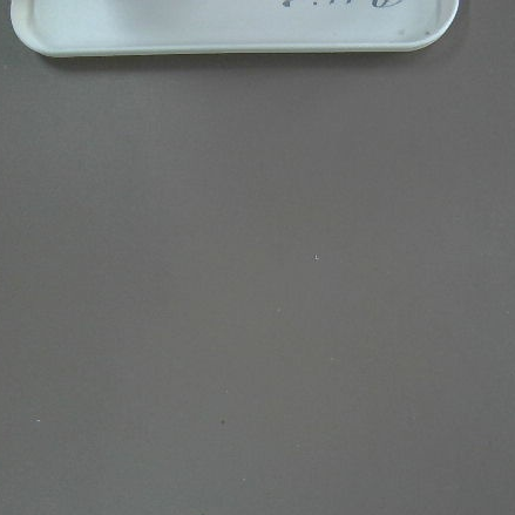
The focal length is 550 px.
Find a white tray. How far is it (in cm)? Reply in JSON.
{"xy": [59, 28], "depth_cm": 38.2}
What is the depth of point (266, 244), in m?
0.360
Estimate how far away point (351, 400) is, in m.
0.346
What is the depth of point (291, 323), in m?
0.354
